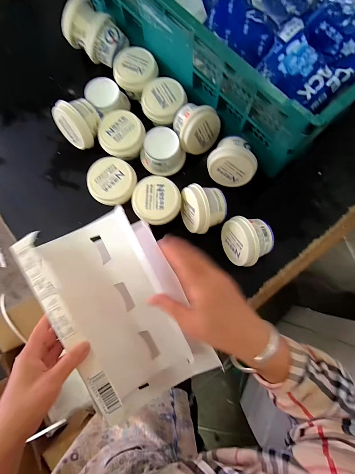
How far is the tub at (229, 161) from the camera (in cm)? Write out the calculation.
Edge pixels: (206, 161), (257, 161)
Physical size ~ 9.5 cm
Size in pixels = 257 - 206 = 51 px
Focal length ~ 240 px
Depth = focal length * physical size / size in pixels = 240 * 9.5 / 51 = 44.7 cm
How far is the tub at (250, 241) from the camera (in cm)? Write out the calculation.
Edge pixels: (221, 241), (274, 241)
Physical size ~ 9.3 cm
Size in pixels = 274 - 221 = 53 px
Depth = focal length * physical size / size in pixels = 240 * 9.3 / 53 = 42.1 cm
